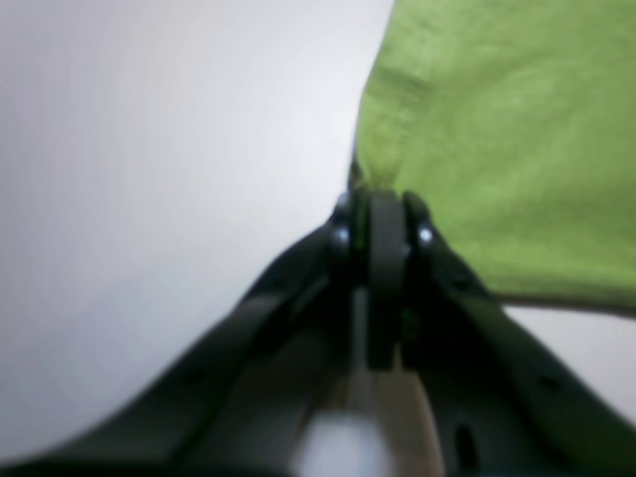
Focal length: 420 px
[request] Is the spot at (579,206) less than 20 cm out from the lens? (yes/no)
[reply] Yes.
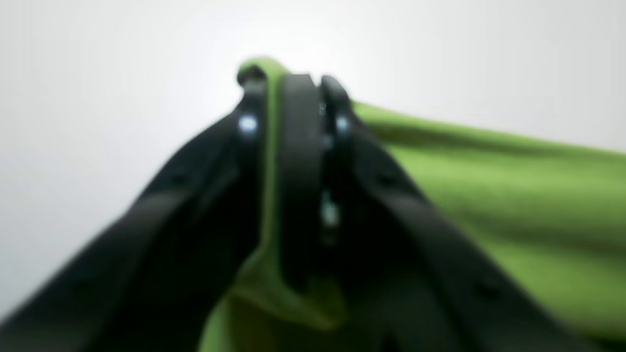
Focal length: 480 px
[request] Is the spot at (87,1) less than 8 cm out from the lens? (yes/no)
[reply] No.
